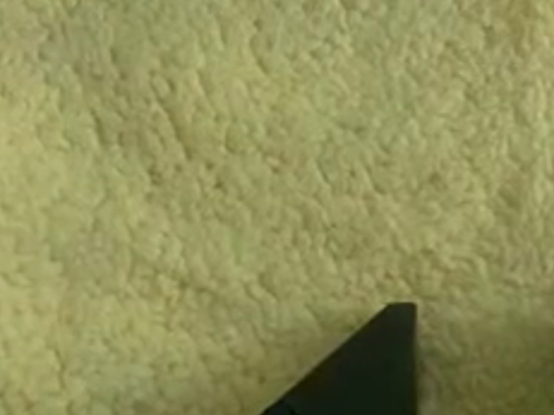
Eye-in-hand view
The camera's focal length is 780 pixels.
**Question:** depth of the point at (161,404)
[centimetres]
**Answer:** 11.1 centimetres.

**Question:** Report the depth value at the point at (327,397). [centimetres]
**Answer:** 7.6 centimetres.

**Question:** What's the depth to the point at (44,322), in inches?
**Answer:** 4.6 inches.

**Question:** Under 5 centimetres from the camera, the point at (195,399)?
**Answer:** No.

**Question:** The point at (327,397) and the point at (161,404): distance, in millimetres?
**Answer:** 41 millimetres.

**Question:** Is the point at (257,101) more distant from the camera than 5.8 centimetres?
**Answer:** Yes.

